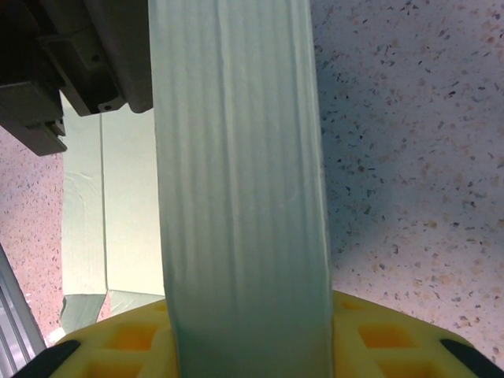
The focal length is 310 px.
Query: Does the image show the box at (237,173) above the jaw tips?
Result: yes
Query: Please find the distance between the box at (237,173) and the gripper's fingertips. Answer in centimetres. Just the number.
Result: 4.6
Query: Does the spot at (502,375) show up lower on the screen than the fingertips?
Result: yes
